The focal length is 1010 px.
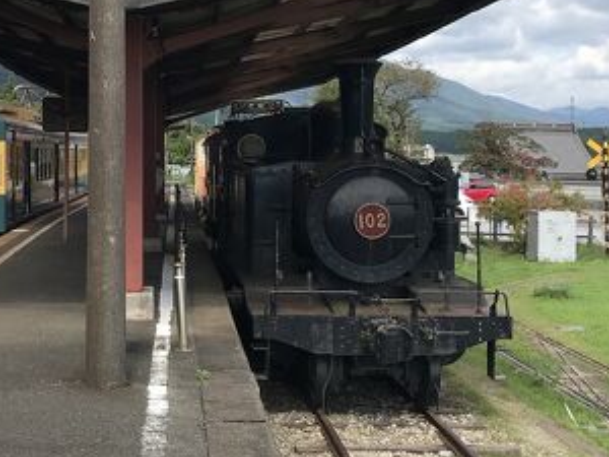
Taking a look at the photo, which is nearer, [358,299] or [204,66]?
[358,299]

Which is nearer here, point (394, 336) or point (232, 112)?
point (394, 336)

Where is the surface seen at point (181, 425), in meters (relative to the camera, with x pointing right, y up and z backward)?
(-0.82, -1.31, -6.71)

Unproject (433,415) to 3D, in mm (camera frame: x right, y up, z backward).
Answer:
(1204, -1771, -9955)

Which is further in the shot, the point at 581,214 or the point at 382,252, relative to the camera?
the point at 581,214

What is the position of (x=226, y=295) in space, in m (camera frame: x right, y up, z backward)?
(-0.98, -0.83, -12.52)

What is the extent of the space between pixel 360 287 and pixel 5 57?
393 inches

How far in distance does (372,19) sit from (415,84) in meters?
40.2

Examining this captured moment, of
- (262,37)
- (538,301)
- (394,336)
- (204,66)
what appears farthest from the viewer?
(538,301)

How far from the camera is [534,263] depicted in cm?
2677

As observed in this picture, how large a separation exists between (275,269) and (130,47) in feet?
9.01

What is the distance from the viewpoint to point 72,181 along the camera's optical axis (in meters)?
31.0

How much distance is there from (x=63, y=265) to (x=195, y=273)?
221 cm

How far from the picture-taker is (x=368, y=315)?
9603mm

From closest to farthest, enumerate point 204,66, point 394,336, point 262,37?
1. point 394,336
2. point 262,37
3. point 204,66

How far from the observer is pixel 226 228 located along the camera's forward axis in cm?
1362

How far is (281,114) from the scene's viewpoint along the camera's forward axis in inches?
499

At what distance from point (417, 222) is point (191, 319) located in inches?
99.7

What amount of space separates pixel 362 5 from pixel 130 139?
3333 millimetres

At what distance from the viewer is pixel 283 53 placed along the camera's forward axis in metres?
16.3

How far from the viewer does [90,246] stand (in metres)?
7.40

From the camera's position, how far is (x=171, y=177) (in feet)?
234

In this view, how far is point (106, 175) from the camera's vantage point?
720cm
